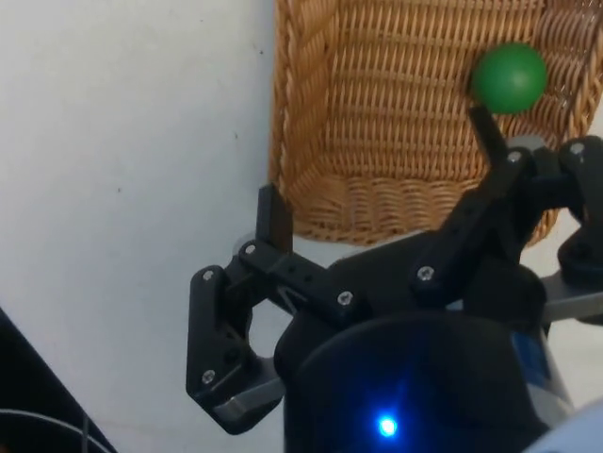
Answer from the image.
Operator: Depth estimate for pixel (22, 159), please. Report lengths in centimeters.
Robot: 46.2 centimeters
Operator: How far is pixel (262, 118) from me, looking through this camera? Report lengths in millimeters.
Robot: 426 millimeters
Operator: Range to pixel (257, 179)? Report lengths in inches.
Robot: 18.1 inches
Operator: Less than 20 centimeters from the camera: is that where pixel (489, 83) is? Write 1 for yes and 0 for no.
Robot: 0
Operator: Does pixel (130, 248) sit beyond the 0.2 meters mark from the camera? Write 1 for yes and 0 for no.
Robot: 1
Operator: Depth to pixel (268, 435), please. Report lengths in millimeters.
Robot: 673 millimeters
